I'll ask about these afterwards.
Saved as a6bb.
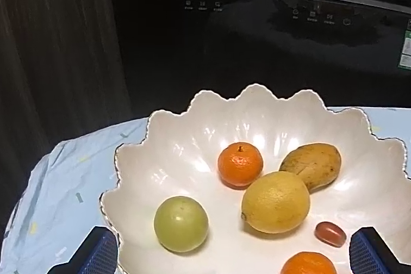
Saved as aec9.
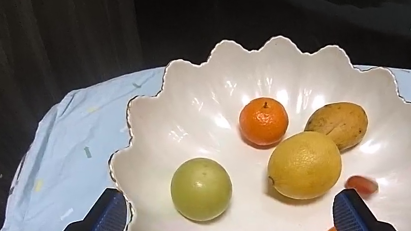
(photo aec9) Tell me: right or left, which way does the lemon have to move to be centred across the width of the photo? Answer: left
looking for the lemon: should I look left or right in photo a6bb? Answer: right
